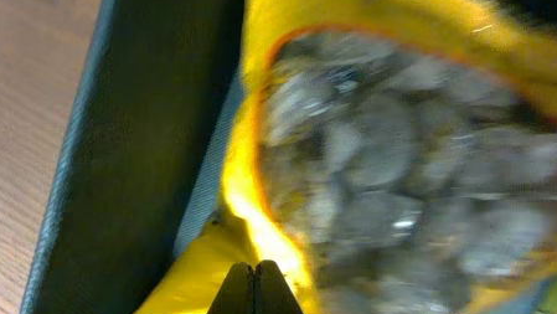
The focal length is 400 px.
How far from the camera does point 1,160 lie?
6.34 inches

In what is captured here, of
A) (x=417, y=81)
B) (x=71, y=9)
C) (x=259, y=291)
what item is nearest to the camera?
(x=259, y=291)

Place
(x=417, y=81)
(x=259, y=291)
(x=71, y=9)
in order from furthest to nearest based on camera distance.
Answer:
(x=71, y=9), (x=417, y=81), (x=259, y=291)

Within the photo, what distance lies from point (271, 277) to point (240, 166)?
0.03 m

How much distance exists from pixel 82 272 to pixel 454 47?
10.1 centimetres

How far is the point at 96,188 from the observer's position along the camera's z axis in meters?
0.08

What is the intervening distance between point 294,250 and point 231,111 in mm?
54

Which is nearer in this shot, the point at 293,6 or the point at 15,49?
the point at 293,6

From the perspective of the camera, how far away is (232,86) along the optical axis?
0.451ft

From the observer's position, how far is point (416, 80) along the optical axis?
10.1cm

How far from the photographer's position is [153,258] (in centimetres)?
12.9

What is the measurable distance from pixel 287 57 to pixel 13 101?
123mm

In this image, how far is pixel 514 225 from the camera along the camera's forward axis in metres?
0.10

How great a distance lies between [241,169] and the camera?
0.11 m

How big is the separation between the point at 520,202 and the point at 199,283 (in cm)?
8.4

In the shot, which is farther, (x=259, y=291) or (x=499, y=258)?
(x=499, y=258)

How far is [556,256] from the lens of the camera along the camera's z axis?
103 millimetres

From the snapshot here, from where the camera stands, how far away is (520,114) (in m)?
0.10

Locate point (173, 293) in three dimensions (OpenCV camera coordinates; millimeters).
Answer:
(-29, 37, 108)

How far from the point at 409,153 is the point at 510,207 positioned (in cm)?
2.7

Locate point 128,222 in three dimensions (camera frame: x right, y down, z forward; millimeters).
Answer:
(-38, 17, 101)

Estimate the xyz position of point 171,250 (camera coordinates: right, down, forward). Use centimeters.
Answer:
(-3.9, 3.4, 14.5)
